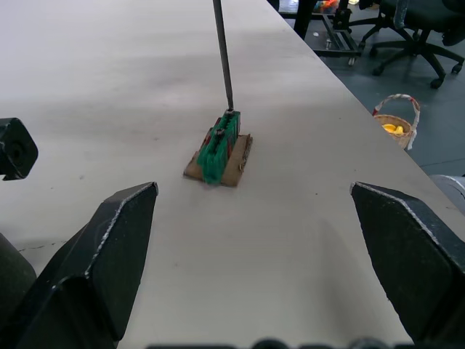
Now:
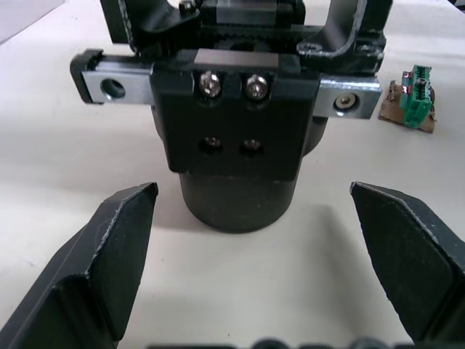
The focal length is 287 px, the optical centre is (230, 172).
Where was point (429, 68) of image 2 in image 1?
[238, 113]
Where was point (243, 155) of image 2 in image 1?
moved
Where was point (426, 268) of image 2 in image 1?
on the gripper
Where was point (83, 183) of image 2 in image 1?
out of view
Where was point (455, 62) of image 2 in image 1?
[281, 96]
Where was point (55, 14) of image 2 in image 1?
out of view
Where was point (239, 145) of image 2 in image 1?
moved
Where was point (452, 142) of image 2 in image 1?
[253, 197]
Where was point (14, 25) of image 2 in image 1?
out of view
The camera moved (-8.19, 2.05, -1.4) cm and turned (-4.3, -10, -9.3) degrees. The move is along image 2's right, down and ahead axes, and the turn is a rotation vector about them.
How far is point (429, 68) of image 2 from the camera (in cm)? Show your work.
Same point in image 1: (238, 113)
Lens distortion: small
Without the rotation = (238, 113) rotated by (4.3, 10, 9.3) degrees = (301, 95)
Parallax in x = 301 - 429 = -128 px
Pixels from centre = 301 - 230 = 71 px
Depth = (focal length * move right - pixels from centre * move ahead) / parallax = (287 * (-8.19) - 71 * (-1.4)) / (-128) = (-2350.53 - (-99.4)) / (-128) = -2251.13 / (-128) = 17.6 cm
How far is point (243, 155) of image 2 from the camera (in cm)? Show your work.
Same point in image 1: it moved, so can't triangulate
Depth by eye ~ 7.2 cm
